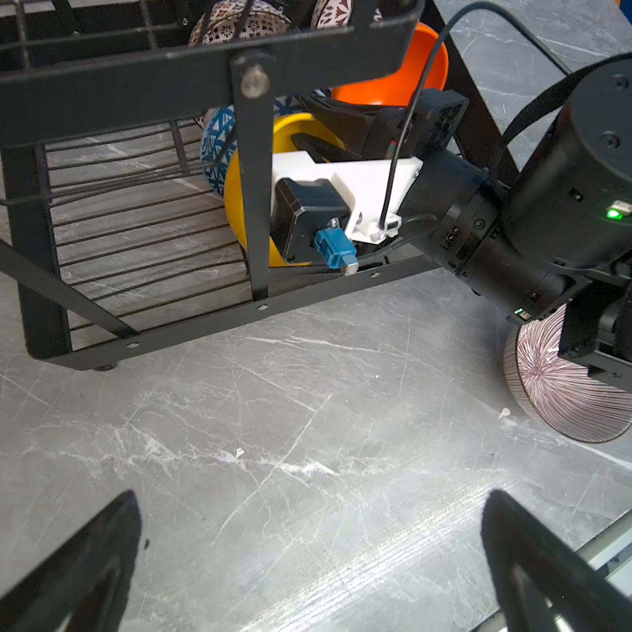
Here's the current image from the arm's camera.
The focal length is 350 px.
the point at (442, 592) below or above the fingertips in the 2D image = below
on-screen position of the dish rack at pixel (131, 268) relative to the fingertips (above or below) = above
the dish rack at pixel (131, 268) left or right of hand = left
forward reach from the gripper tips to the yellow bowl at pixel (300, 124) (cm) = 21.2
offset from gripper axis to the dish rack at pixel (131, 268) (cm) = left: 16.6; down: 2.5
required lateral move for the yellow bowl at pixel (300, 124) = left
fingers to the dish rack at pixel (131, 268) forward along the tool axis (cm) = 23.7
